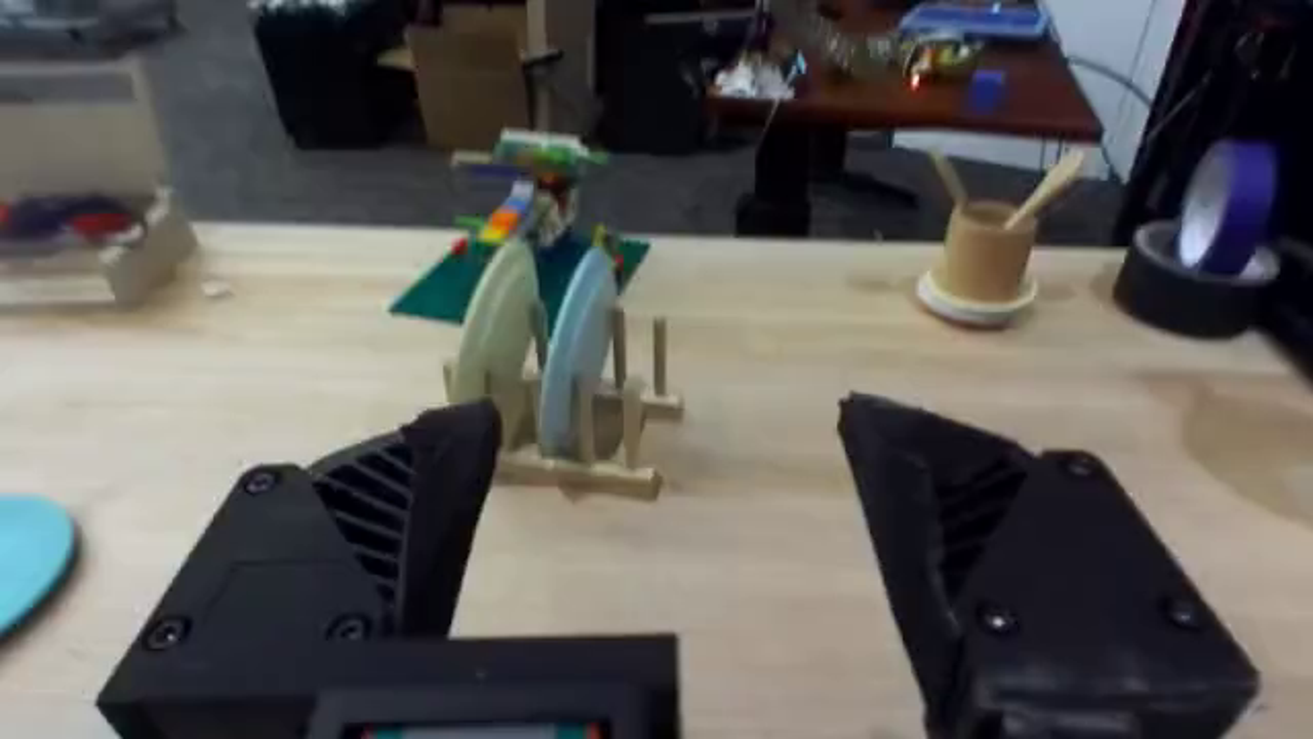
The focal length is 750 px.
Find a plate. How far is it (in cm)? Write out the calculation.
Location: (581, 331)
Edge pixels: (552, 453), (602, 250)
Span in the image = √((602 − 552)² + (453 − 250)²) = 209 px
Actual span ≈ 11.2 cm
Depth = focal length × actual span ÷ span in the image = 750 × 11.2 ÷ 209 = 40.2 cm
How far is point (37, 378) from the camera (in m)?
0.503
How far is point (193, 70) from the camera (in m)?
4.245
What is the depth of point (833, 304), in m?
0.581
